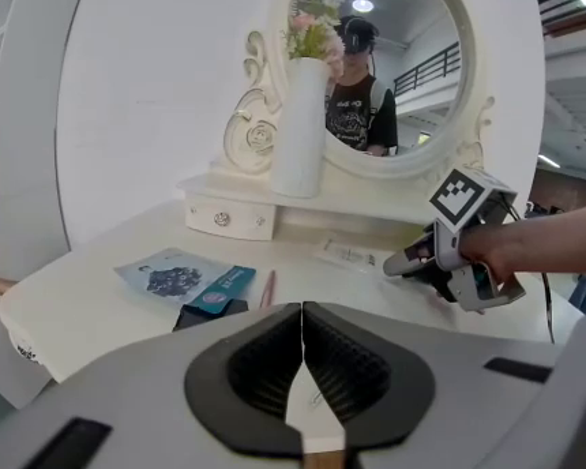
* **the surface at (356,229) distance from the surface at (316,269) (cm):** 21
* **viewer distance to the surface at (252,206) (cm):** 36
* **lens-to-surface at (303,199) distance (cm):** 35
* **dist the surface at (303,194) to the surface at (232,340) (cm):** 30
* **line length the surface at (252,206) to the surface at (303,199) (cm):** 9
* **lens-to-surface at (316,269) distance (cm):** 33
* **depth at the surface at (303,194) (cm):** 35
